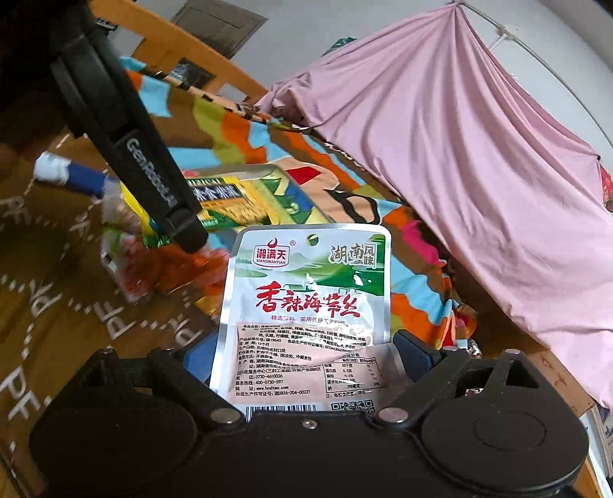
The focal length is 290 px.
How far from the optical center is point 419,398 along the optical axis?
0.061 metres

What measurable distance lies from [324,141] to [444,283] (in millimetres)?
581

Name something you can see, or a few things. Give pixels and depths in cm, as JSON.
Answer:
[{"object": "white seaweed pouch", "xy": [307, 291], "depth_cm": 15.0}]

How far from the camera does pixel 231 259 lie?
156 millimetres

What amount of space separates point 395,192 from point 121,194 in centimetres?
69.2

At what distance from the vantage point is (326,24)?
1.057 m

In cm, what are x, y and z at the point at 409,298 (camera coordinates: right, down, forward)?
(21.0, 7.5, 58.2)

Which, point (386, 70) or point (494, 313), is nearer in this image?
point (494, 313)

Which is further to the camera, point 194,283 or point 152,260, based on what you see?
point 194,283

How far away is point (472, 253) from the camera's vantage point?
2.222 feet

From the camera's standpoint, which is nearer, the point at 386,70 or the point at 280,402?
the point at 280,402

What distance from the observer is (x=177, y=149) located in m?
0.391

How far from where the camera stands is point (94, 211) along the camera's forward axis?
214 mm

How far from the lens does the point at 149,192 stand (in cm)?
8.6

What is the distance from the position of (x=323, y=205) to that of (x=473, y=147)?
526 millimetres

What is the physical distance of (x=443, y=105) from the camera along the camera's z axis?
791 mm

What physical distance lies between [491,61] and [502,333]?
1047 mm

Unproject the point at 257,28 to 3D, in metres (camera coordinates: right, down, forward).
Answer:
(-0.294, -1.312, 1.177)
